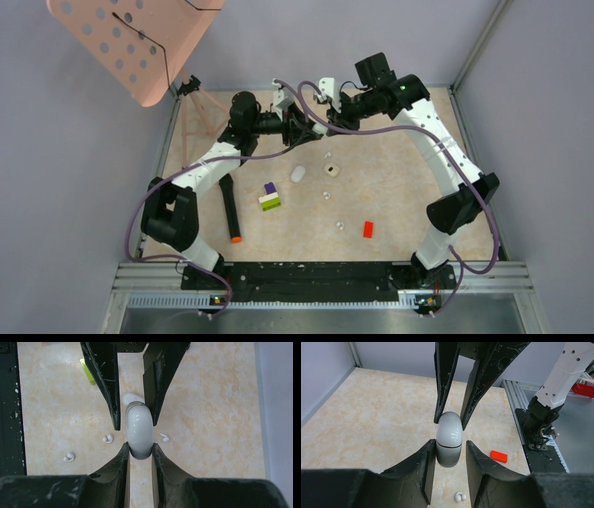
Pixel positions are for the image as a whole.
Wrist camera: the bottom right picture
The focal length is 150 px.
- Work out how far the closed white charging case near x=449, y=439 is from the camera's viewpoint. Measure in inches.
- 4.8 in
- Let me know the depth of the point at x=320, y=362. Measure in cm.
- 52.8 cm
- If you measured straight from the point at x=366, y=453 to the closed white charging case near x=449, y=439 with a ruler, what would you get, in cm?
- 39.0 cm
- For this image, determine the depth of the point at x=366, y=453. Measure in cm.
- 42.3 cm
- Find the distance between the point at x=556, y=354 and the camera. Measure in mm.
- 656 mm
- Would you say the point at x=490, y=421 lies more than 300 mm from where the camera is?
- yes
